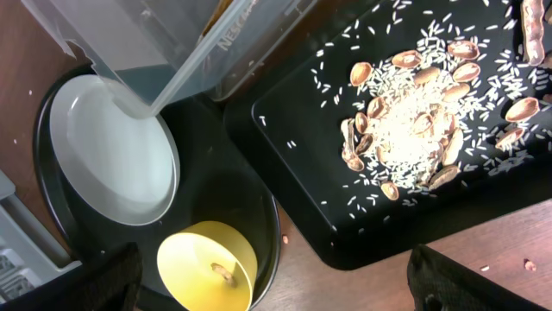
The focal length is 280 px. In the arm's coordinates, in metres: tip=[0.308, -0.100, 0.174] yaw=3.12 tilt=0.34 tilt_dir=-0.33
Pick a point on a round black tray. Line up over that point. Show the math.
Round black tray: pixel (222, 194)
Going straight down, the gripper lands at: (336, 133)
Offset right in the picture ≈ -0.122 m
Offset up in the picture ≈ -0.084 m
Picture right, in the arm's axes = (cos(yaw), sin(yaw)) = (cos(3.12), sin(3.12)) = (-1.000, 0.022)
Picture up, in the arm's axes = (-sin(yaw), cos(yaw)) = (-0.022, -1.000)
Move = offset right · picture right + offset up · picture up = -0.122 · (-1.000, 0.022) + (-0.084) · (-0.022, -1.000) = (0.124, 0.081) m
Target = tip + move = (0.308, -0.100) + (0.124, 0.081) = (0.432, -0.019) m
Distance to move = √(0.124² + 0.081²) = 0.148 m
Already lined up (within 0.02 m)? 0.148 ≥ 0.02, so no
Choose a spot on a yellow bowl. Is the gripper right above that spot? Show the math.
Yellow bowl: pixel (205, 255)
Going straight down, the gripper lands at: (336, 133)
Offset right in the picture ≈ -0.149 m
Offset up in the picture ≈ -0.170 m
Picture right, in the arm's axes = (cos(yaw), sin(yaw)) = (cos(3.12), sin(3.12)) = (-1.000, 0.022)
Picture up, in the arm's axes = (-sin(yaw), cos(yaw)) = (-0.022, -1.000)
Move = offset right · picture right + offset up · picture up = -0.149 · (-1.000, 0.022) + (-0.170) · (-0.022, -1.000) = (0.153, 0.167) m
Target = tip + move = (0.308, -0.100) + (0.153, 0.167) = (0.461, 0.067) m
Distance to move = √(0.153² + 0.167²) = 0.226 m
Lined up (within 0.02 m)? 0.226 ≥ 0.02, so no
